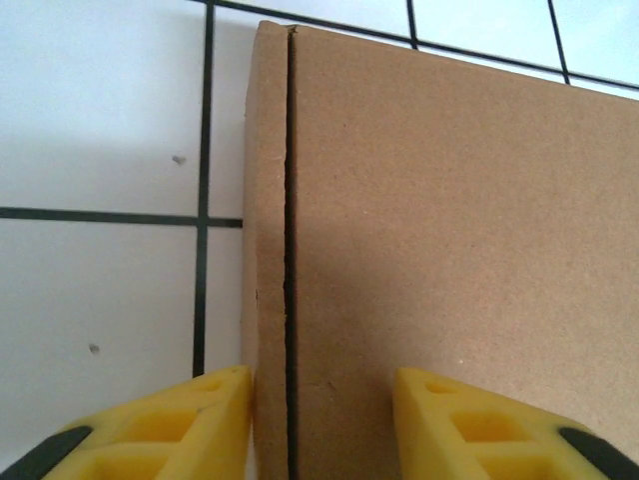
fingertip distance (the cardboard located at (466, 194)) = 0.068 m
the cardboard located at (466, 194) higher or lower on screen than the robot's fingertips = higher
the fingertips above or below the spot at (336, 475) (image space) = above
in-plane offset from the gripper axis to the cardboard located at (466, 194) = 0.042 m right and 0.033 m up
